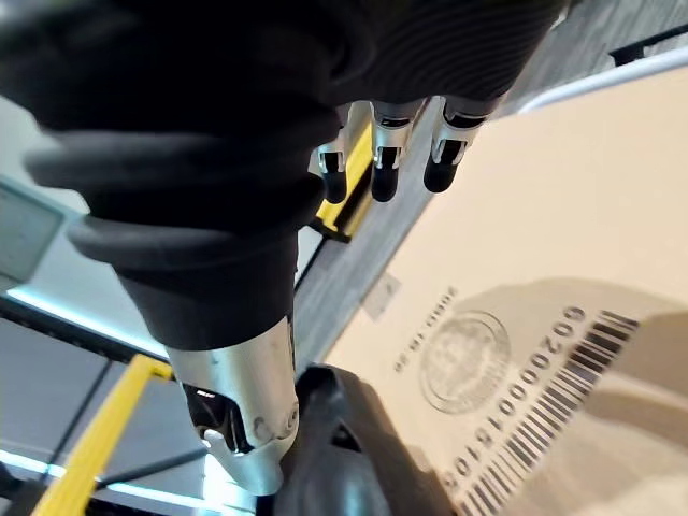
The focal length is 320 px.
(1) Which is further into the scene, point (375,482) or point (275,295)?
A: point (375,482)
B: point (275,295)
Solution: A
(2) Which is further into the scene, point (678,376) or point (244,343)?
A: point (678,376)
B: point (244,343)
Solution: A
(3) Report the depth value at point (608,377).
A: 0.04 m
B: 0.13 m
C: 0.07 m
Solution: B
(4) Can you tell how far point (595,385) is from the camera?
A: 0.13 m
B: 0.34 m
C: 0.21 m
Solution: A
(5) At what distance from the camera does point (592,346) appear?
A: 0.07 m
B: 0.28 m
C: 0.14 m
Solution: C
(6) Q: distance between point (275,295) and point (595,385)?
A: 0.14 m
B: 0.09 m
C: 0.21 m
Solution: A
(7) I want to know how far point (678,376) is from point (244,343).
A: 0.09 m
B: 0.15 m
C: 0.04 m
D: 0.06 m
Solution: B
